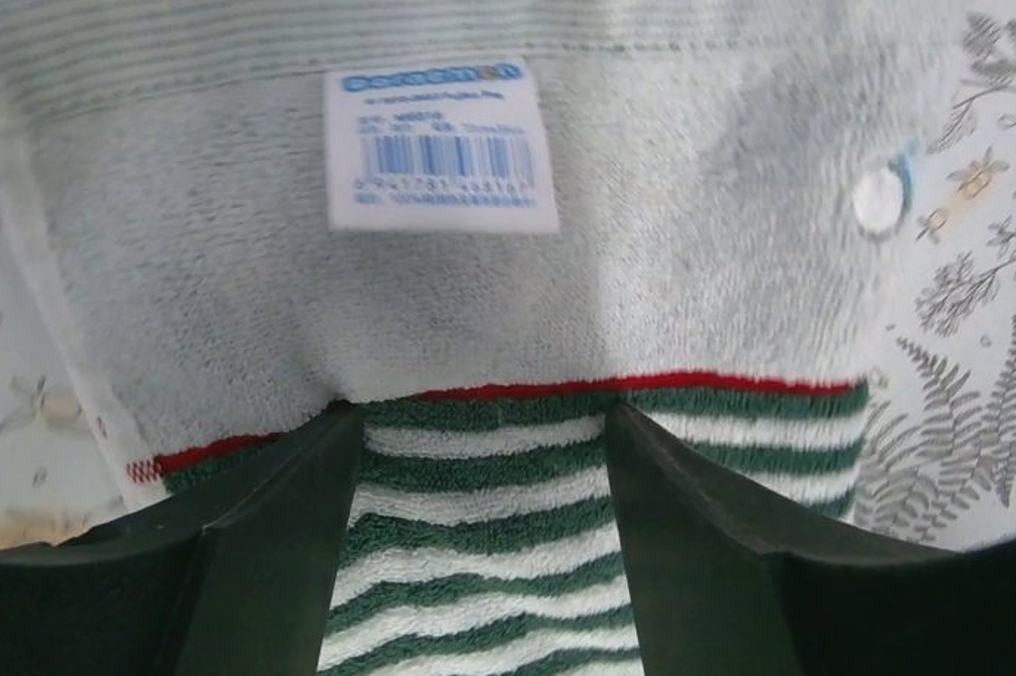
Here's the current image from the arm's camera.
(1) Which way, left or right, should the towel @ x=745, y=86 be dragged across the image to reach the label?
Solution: Left.
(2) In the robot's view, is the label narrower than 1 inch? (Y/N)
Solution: N.
